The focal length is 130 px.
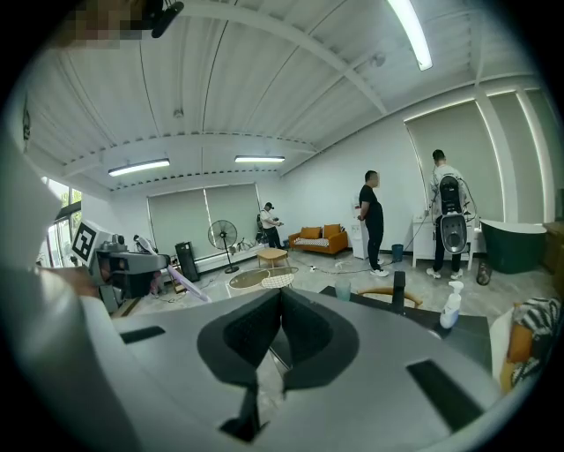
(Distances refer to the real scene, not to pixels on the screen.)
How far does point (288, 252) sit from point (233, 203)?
2.275m

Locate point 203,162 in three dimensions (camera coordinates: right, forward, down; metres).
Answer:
(-1.875, 2.736, -1.470)

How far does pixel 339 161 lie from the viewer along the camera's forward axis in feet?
9.203

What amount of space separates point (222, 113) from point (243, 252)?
3451 mm

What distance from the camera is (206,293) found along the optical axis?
86.28 inches

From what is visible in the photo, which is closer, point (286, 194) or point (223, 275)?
point (223, 275)

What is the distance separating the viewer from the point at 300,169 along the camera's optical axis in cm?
387.3

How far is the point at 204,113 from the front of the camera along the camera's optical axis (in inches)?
52.47

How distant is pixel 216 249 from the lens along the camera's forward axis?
3.698 meters

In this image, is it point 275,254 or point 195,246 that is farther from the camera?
point 195,246

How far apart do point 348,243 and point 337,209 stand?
0.860 meters

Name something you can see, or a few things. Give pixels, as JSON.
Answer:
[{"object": "counter", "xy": [476, 331]}]

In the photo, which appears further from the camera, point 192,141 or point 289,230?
point 289,230

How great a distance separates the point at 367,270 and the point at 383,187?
62.37 inches

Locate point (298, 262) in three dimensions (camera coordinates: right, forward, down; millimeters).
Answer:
(387, 3057, 897)

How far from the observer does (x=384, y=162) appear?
2.022 meters

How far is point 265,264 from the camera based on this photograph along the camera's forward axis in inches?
124.80

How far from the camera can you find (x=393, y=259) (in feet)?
6.400
